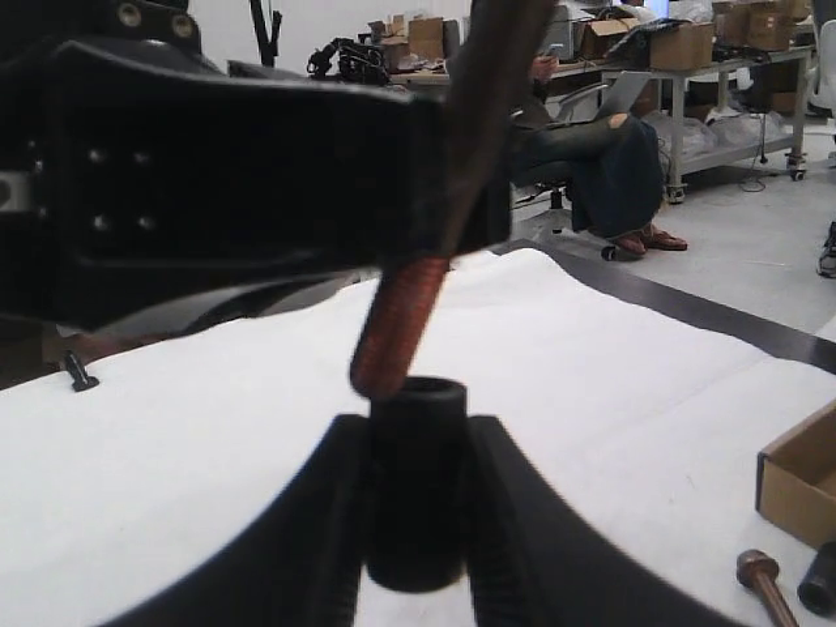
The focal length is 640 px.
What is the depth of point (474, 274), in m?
0.735
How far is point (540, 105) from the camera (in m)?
2.936
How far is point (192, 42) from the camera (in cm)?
15.8
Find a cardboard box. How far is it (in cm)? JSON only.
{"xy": [425, 32], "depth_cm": 489.1}
